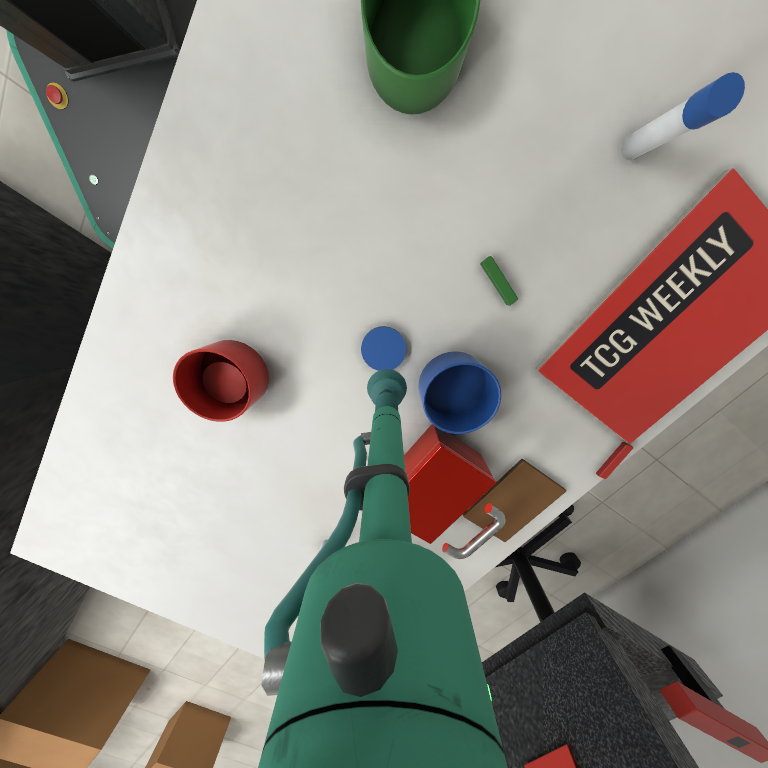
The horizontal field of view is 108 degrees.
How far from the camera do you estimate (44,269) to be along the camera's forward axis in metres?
0.735

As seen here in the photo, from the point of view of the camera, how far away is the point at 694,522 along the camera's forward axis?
1.379m

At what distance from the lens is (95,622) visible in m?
1.741

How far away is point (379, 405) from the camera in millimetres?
186

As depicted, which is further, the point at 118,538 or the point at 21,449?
the point at 21,449

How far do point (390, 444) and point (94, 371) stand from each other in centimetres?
45.7

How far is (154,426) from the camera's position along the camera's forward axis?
1.310 feet

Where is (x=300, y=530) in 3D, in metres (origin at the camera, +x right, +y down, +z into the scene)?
(-0.138, 0.242, 0.462)

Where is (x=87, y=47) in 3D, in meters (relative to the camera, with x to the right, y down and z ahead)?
(-0.615, -0.698, 0.580)

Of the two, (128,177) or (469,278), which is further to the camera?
(128,177)

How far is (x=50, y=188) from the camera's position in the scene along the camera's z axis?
940mm

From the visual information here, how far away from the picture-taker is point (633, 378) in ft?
1.151

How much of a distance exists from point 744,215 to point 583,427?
271 millimetres

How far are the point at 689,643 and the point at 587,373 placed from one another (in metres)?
1.781

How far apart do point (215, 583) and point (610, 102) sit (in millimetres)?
857

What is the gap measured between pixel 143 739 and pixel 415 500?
151.55 inches

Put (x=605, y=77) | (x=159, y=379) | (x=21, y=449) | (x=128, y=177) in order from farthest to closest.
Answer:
(x=128, y=177)
(x=21, y=449)
(x=159, y=379)
(x=605, y=77)

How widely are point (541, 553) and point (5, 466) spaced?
197.4 cm

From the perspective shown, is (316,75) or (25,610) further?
(25,610)

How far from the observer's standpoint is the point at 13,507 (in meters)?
0.666

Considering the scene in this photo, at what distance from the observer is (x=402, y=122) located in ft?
0.904

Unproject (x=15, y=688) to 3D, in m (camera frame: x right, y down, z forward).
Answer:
(-2.030, 1.678, 1.541)

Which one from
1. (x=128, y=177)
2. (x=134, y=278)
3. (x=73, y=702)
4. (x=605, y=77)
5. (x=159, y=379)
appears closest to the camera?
(x=605, y=77)
